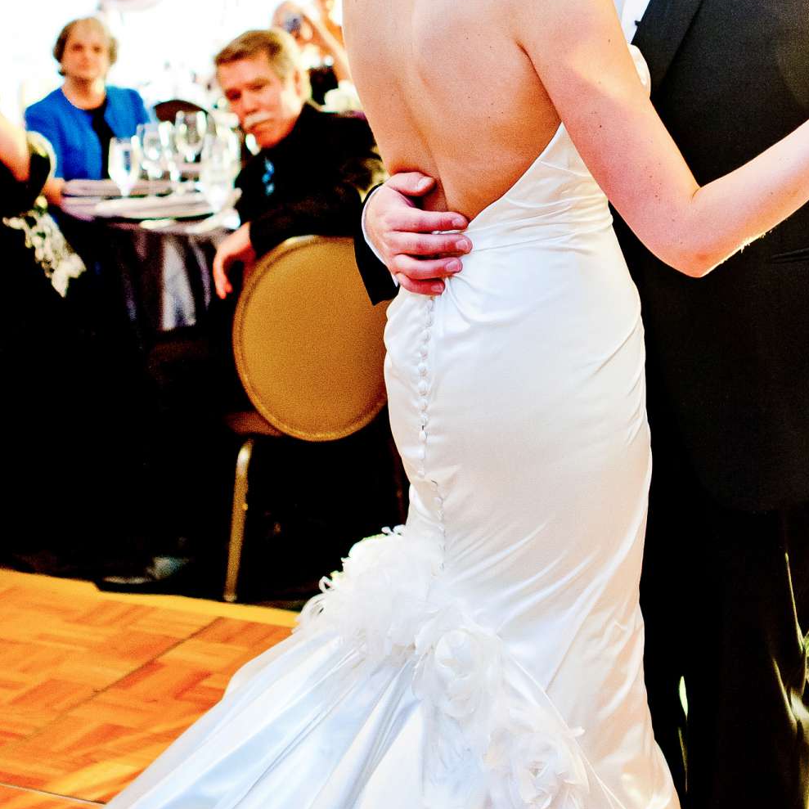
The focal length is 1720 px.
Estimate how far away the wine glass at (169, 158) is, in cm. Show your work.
Edge pixels: (163, 121), (176, 185)
Actual size ≈ 18.6 cm
Size in the image = √((176 - 163)² + (185 - 121)²) = 65 px
Distance = focal length · actual size / size in the image = 1720 · 18.6 / 65 = 492.2 cm
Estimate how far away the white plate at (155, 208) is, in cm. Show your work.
Edge pixels: (93, 209), (210, 204)
Actual size ≈ 31.5 cm
Size in the image = √((210 - 93)² + (209 - 204)²) = 117 px
Distance = focal length · actual size / size in the image = 1720 · 31.5 / 117 = 463.1 cm
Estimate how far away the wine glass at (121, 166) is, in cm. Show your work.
Edge pixels: (124, 138), (123, 196)
Actual size ≈ 16.9 cm
Size in the image = √((124 - 123)² + (196 - 138)²) = 58 px
Distance = focal length · actual size / size in the image = 1720 · 16.9 / 58 = 501.2 cm
